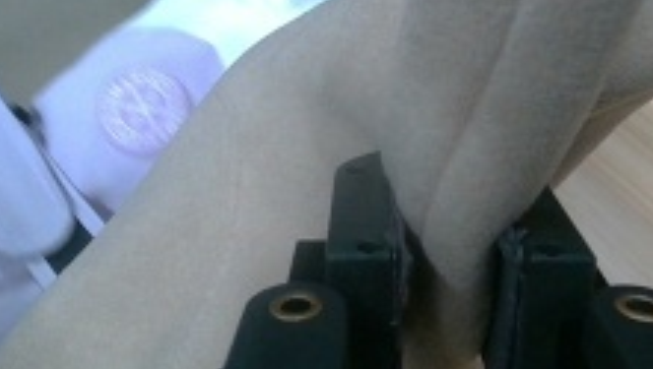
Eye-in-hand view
Say the depth of point (x=421, y=4).
A: 76 mm
B: 125 mm
C: 205 mm
-> A: 76 mm
Say the depth of the white glove seen at (x=128, y=107).
A: 108 mm
B: 217 mm
-> B: 217 mm
Say the depth of point (x=299, y=90).
A: 240 mm
B: 906 mm
C: 124 mm
D: 466 mm
-> C: 124 mm
Say the depth of point (x=551, y=314).
A: 259 mm
B: 75 mm
C: 481 mm
D: 139 mm
-> B: 75 mm
Say the depth of point (x=205, y=75).
A: 124 mm
B: 223 mm
-> B: 223 mm
Say the depth of point (x=22, y=352).
A: 173 mm
B: 40 mm
C: 65 mm
D: 106 mm
-> D: 106 mm
Using depth, how far is point (x=551, y=261) from the white glove seen at (x=128, y=107)?
A: 309 mm
B: 173 mm
C: 97 mm
D: 54 mm
-> B: 173 mm
How far into the scene is point (x=551, y=261), counting from the camera?
A: 73 mm
B: 105 mm
-> A: 73 mm
